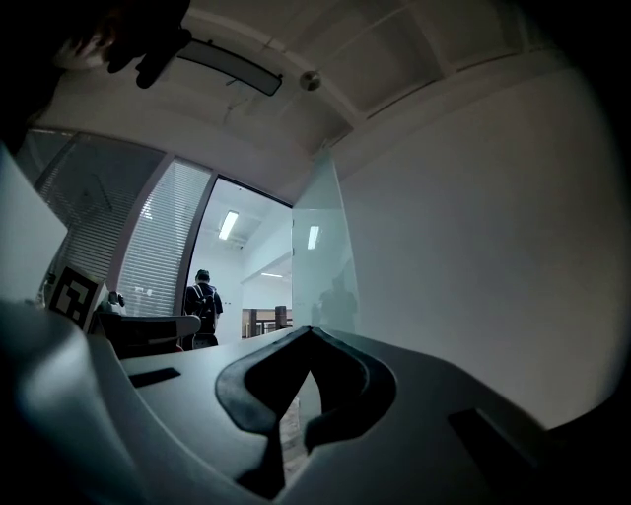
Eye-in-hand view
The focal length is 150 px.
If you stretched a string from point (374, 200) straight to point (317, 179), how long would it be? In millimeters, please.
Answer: About 546mm.
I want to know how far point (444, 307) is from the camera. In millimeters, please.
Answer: About 705mm.
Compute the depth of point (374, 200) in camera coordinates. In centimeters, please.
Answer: About 122.6cm.
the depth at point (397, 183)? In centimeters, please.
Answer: About 106.4cm.
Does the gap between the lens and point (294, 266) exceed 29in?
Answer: Yes.
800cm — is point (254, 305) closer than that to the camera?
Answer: Yes.
